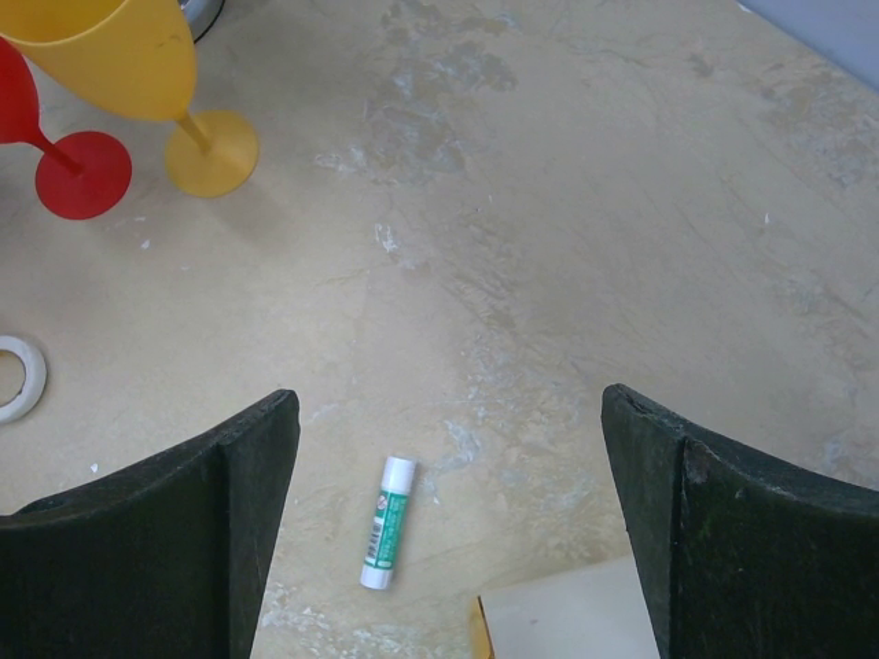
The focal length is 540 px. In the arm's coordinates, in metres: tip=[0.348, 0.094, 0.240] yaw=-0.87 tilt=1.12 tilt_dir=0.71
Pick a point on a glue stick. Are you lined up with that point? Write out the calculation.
Glue stick: at (394, 490)
Where the gripper would land, going straight down: (451, 435)
Gap right in the picture ≈ -0.036 m
Gap up in the picture ≈ -0.036 m
Picture right, in the arm's axes = (cos(yaw), sin(yaw)) = (cos(-0.87), sin(-0.87)) = (0.645, -0.764)
Picture up, in the arm's axes = (-sin(yaw), cos(yaw)) = (0.764, 0.645)
Move = gap right * picture right + gap up * picture up = -0.036 * (0.645, -0.764) + (-0.036) * (0.764, 0.645) = (-0.051, 0.004) m
New position = tip + move = (0.348, 0.094) + (-0.051, 0.004) = (0.297, 0.098) m
Distance to move = sqrt((-0.051)^2 + 0.004^2) = 0.051 m
Lined up (within 0.02 m)? 0.051 >= 0.02, so no
